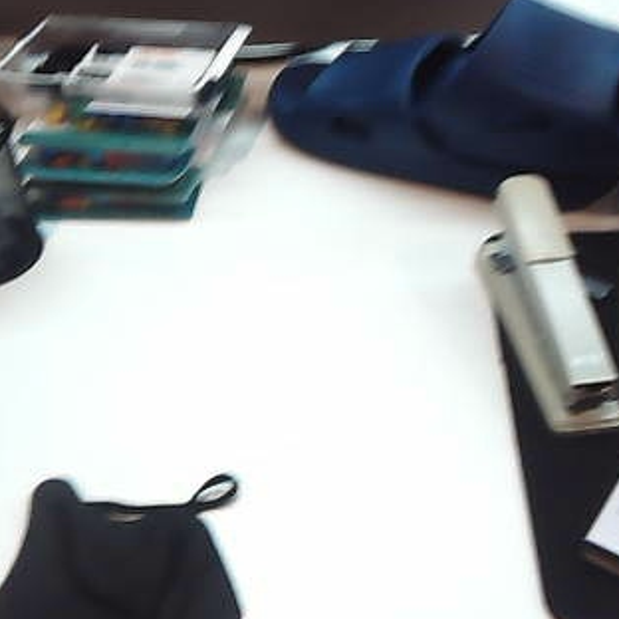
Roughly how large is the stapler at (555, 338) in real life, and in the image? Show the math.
Physical span: about 15.0 cm
Edges: (499, 188), (590, 430)
Span in pixels = sqrt((590 - 499)^2 + (430 - 188)^2) = 259 px
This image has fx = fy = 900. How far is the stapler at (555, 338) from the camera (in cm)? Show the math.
Depth = focal length * physical span / span in pixels = 900 * 15.0 / 259 = 52.1 cm
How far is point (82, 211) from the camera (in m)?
0.666
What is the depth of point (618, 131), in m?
0.555
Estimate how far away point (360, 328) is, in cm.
54.7
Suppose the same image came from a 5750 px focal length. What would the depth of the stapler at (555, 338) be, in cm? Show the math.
Depth = focal length * physical span / span in pixels = 5750 * 15.0 / 259 = 333.0 cm
